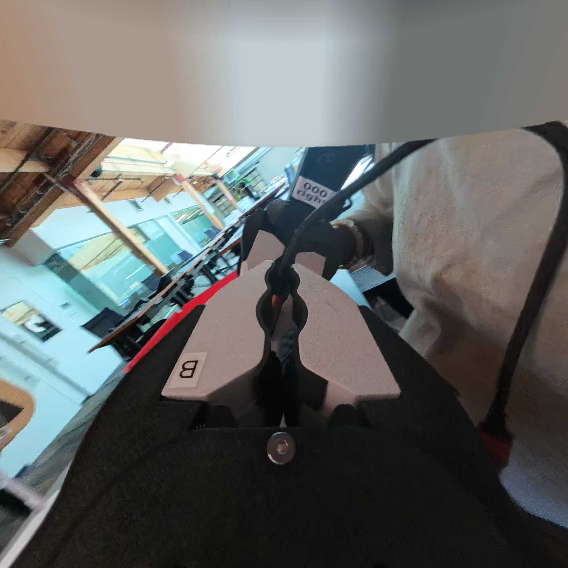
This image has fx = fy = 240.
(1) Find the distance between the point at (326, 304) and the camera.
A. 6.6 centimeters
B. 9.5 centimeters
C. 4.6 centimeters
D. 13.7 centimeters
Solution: B
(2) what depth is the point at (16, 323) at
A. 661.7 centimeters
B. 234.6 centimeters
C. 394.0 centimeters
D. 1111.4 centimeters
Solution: C
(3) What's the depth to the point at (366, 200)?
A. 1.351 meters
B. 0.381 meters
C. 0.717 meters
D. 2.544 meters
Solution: B
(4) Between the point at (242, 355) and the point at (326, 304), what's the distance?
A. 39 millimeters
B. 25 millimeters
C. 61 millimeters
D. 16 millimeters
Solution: A
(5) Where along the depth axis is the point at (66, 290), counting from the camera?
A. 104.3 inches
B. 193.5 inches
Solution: B
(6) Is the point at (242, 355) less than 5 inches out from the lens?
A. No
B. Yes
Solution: B
